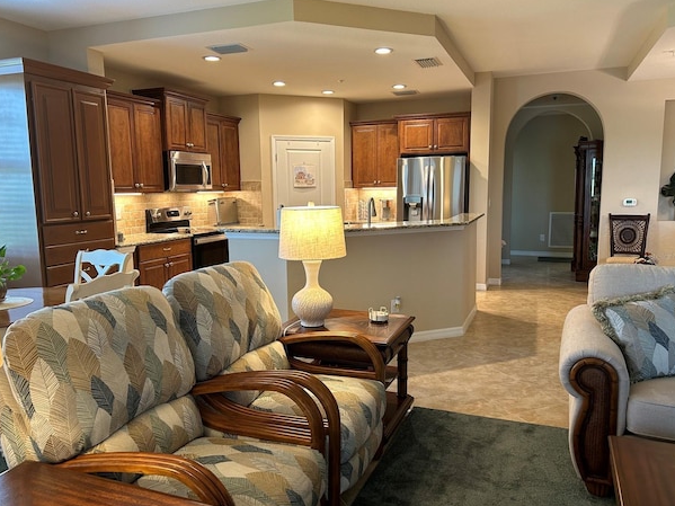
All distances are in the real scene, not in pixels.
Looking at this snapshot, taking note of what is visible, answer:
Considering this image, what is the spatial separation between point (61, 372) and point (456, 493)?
171cm

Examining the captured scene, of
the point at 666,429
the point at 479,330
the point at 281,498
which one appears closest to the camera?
the point at 281,498

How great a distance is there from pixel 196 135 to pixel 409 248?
10.2 feet

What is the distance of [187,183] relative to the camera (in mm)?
5891

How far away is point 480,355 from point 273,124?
433 cm

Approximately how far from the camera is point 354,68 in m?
5.34

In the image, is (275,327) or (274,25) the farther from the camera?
(274,25)

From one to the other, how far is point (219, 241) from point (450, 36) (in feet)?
10.8

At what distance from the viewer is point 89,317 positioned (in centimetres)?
161

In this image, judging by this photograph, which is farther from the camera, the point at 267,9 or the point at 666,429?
the point at 267,9

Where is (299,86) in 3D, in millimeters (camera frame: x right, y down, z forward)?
(-465, -2019, 6337)

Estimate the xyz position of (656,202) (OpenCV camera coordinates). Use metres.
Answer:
(3.90, -0.62, 6.45)

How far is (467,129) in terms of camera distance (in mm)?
6917

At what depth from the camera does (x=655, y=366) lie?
2.34 metres

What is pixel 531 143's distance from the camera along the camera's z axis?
9.65 metres

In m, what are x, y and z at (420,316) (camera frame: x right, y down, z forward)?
(0.73, 0.55, 4.56)

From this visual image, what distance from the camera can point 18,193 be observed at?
12.8ft

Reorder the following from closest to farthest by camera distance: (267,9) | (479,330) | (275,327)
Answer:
(275,327)
(267,9)
(479,330)

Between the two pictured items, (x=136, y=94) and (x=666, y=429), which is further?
(x=136, y=94)

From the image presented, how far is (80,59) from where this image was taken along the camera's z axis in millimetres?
4451

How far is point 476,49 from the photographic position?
5.30m

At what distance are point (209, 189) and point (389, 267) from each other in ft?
9.51

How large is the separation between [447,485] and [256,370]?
3.32 feet
